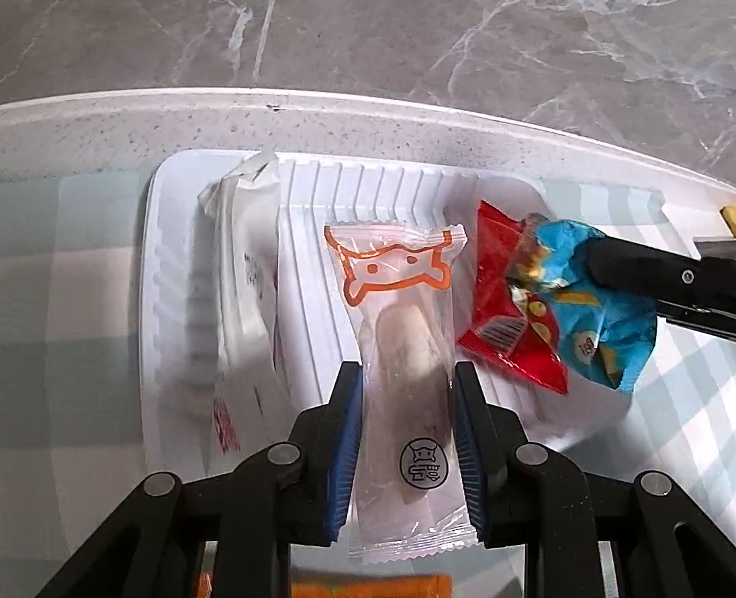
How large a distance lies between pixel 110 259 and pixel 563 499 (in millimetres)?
254

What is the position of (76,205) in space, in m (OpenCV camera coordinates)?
(-0.194, -0.057, 0.220)

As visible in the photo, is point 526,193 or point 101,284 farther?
point 526,193

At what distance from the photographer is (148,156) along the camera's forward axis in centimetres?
24.1

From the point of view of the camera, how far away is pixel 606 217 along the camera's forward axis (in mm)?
430

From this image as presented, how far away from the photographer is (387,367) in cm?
13.0

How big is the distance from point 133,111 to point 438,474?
0.251 metres

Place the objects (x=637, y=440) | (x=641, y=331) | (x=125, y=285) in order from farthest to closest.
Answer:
(x=637, y=440)
(x=125, y=285)
(x=641, y=331)

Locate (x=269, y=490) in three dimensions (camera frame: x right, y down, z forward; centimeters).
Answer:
(-1.8, 3.5, 6.9)

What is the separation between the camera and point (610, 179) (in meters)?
0.440

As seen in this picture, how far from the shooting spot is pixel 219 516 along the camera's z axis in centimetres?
6.9

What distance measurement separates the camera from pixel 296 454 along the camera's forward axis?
79mm

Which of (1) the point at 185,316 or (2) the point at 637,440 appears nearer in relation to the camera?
(1) the point at 185,316

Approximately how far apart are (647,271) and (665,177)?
0.481 m

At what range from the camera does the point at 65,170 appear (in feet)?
0.715

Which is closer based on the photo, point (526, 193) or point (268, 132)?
point (268, 132)

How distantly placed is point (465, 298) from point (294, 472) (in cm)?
23.9

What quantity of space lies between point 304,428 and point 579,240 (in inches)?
6.09

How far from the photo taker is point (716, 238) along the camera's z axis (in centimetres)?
62.6

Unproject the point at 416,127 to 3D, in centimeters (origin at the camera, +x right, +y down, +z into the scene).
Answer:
(3.5, -12.9, 29.5)

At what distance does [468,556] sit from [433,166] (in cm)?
27.1

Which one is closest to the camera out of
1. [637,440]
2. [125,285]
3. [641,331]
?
[641,331]

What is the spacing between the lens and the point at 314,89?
10.08 inches
